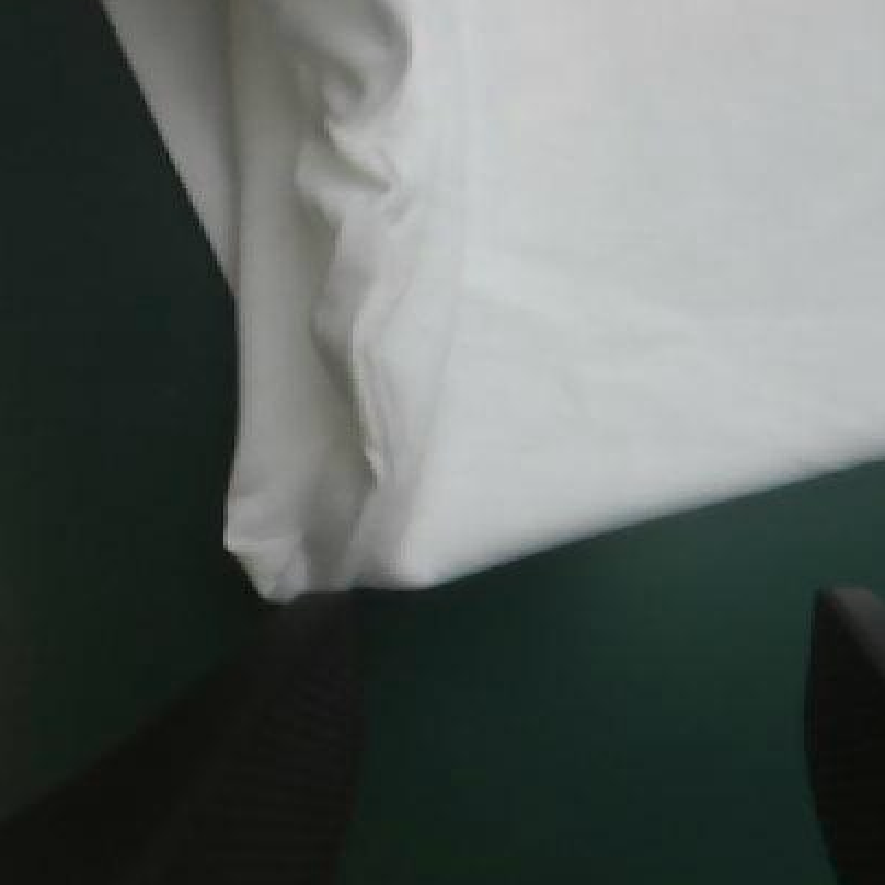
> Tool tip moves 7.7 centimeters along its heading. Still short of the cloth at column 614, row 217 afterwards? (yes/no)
Yes.
